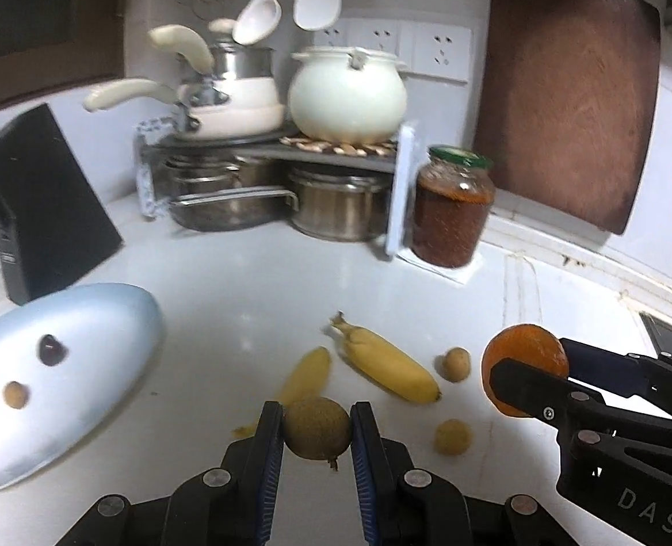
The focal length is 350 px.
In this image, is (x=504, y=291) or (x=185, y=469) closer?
(x=185, y=469)

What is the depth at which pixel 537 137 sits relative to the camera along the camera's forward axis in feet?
1.37

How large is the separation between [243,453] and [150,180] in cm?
52.5

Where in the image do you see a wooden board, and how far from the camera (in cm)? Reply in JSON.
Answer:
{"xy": [568, 93], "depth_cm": 36.9}

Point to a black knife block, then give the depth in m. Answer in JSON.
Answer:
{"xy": [45, 202], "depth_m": 0.294}

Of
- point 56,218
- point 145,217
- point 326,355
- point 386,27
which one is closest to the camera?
point 326,355

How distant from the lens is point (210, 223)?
0.48m

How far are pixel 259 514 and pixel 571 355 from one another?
158 millimetres

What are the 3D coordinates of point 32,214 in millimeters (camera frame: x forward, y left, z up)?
(280, 329, 80)

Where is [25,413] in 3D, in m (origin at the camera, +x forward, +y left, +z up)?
(0.189, 0.256, -0.105)

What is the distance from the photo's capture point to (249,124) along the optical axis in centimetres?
44.3

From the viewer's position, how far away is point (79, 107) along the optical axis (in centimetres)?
38.2

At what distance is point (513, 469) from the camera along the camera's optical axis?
200mm

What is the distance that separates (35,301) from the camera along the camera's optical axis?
0.28 m

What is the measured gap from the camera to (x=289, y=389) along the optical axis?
22.5 centimetres

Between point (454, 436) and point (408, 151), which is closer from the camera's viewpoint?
point (454, 436)

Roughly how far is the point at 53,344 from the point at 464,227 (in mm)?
455

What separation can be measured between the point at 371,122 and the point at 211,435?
382mm

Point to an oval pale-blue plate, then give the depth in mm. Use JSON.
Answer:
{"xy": [91, 317], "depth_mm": 298}

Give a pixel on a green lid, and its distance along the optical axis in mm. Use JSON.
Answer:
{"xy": [459, 158], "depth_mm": 378}

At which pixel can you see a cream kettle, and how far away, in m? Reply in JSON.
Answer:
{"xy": [347, 99], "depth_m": 0.392}

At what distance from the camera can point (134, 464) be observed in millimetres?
181

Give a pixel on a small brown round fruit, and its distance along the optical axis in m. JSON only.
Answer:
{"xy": [318, 428], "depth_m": 0.103}
